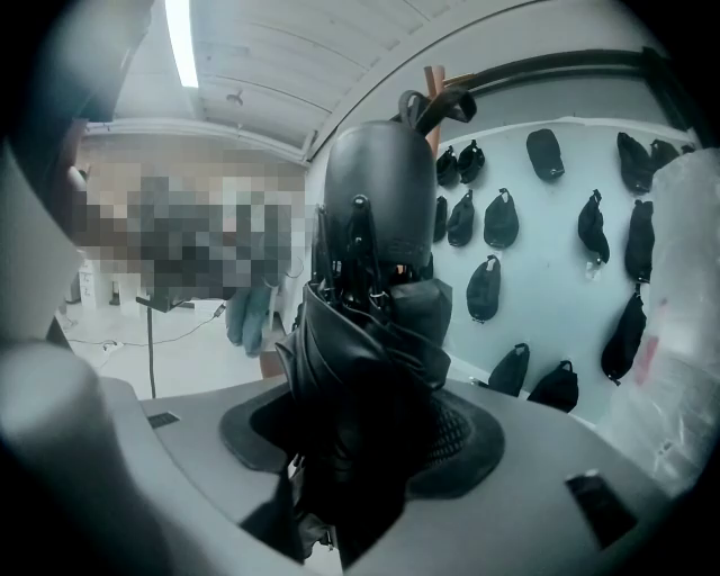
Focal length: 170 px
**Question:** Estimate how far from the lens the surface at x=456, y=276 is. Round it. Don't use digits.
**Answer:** Seventy-seven centimetres.

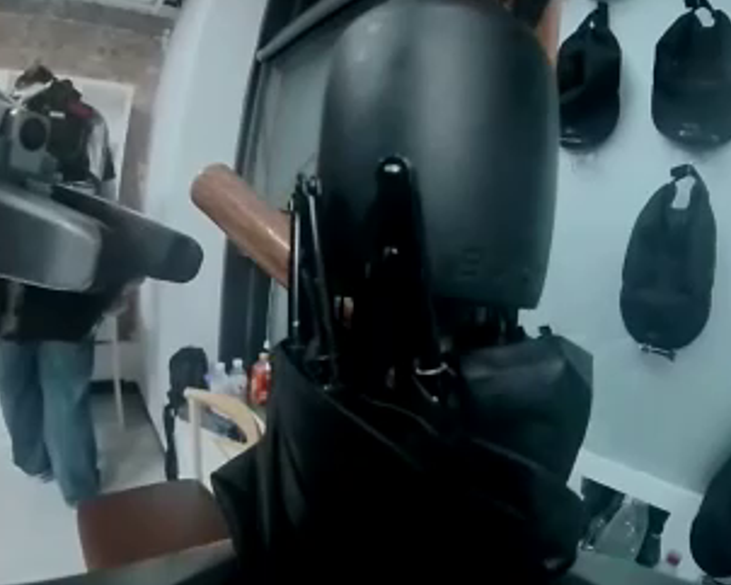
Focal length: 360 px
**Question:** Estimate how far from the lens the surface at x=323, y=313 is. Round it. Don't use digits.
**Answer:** Nine centimetres.

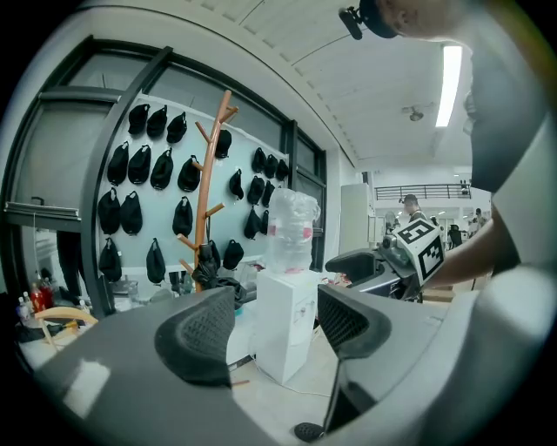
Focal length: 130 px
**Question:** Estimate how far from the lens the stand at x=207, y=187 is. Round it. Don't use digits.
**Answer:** Forty-three centimetres.

